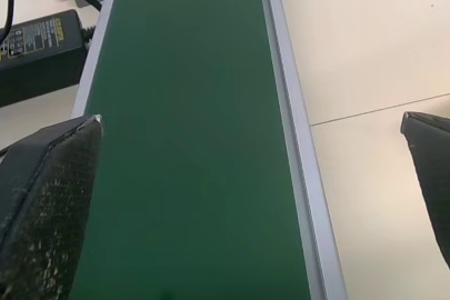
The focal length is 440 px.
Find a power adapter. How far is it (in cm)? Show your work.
Location: (41, 58)
Edge pixels: (10, 34), (29, 98)
Size in pixels = sqrt((29 - 10)^2 + (98 - 34)^2) = 67 px
True size ≈ 4.9 cm
Depth = focal length * true size / size in pixels = 440 * 4.9 / 67 = 32.2 cm
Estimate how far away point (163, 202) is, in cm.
14.9
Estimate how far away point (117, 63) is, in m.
0.21
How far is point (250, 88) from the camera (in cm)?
18.6
